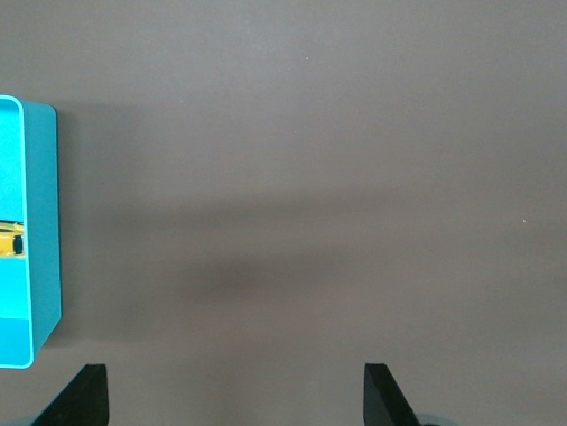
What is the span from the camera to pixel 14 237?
0.52 m

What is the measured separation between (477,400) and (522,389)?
71mm

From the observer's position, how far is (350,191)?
58.4 cm

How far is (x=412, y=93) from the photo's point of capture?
0.56 m

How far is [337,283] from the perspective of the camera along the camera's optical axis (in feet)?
2.03

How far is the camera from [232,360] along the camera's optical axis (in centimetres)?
63.9

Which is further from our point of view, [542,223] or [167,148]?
[542,223]

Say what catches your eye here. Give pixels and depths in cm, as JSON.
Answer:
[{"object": "bin", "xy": [43, 224], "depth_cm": 51.0}]

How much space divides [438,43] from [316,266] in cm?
32.7

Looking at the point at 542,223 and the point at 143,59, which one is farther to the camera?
the point at 542,223

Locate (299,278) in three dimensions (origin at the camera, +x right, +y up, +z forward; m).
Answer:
(0.022, -0.092, 0.612)

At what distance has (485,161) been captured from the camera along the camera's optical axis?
0.59 meters

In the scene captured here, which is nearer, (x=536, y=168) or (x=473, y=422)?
(x=536, y=168)

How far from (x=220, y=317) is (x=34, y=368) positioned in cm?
28.5

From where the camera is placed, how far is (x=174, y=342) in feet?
2.05

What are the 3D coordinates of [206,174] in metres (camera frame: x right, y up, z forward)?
(-0.100, 0.051, 0.563)

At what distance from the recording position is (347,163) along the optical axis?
0.57m
